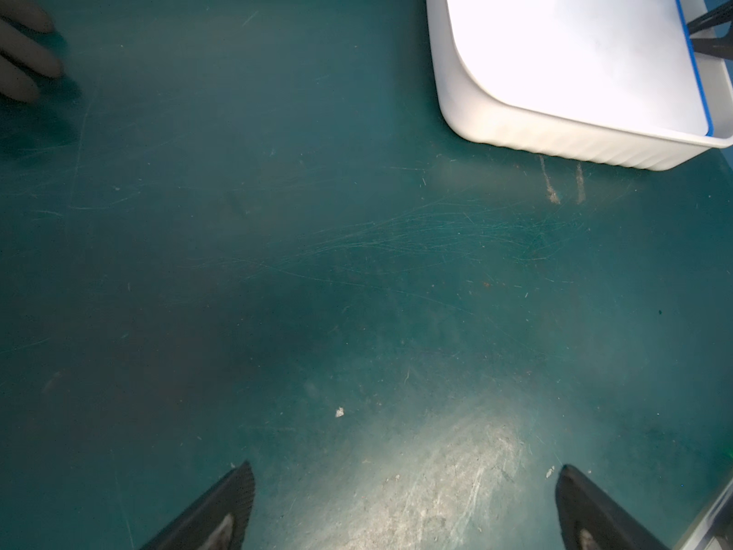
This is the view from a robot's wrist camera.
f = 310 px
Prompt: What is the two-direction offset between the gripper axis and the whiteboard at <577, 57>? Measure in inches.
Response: right 7, up 6

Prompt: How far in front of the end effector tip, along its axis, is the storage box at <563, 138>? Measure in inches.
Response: 11

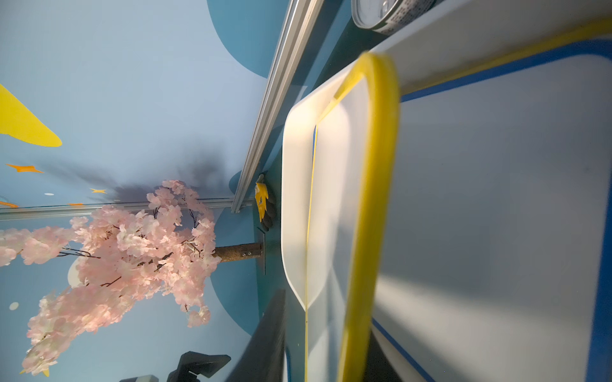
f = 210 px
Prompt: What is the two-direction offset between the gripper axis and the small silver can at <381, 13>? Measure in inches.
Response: right 2, up 5

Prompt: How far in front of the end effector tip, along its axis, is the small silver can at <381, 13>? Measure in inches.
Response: 5

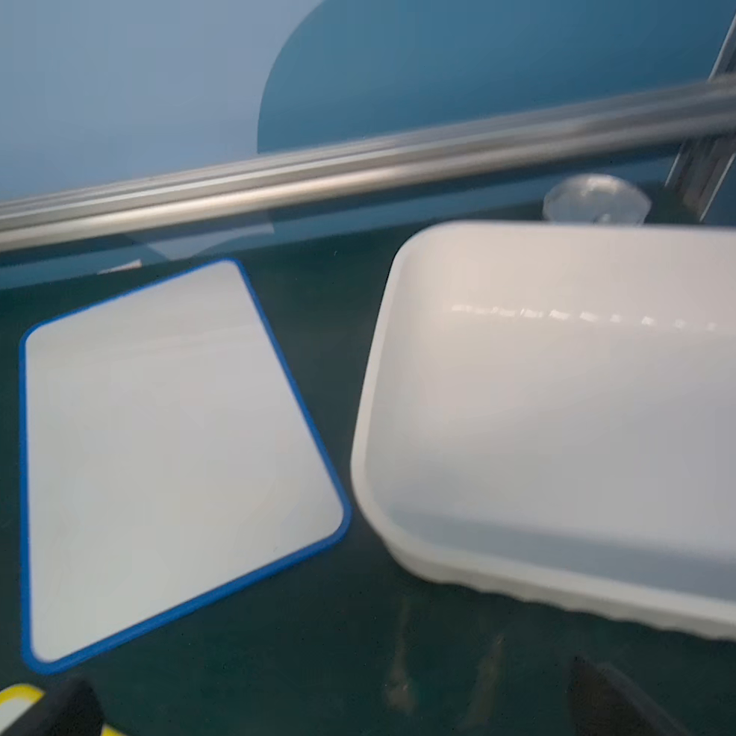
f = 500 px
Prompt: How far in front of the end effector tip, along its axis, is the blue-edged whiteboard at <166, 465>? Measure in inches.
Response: 10

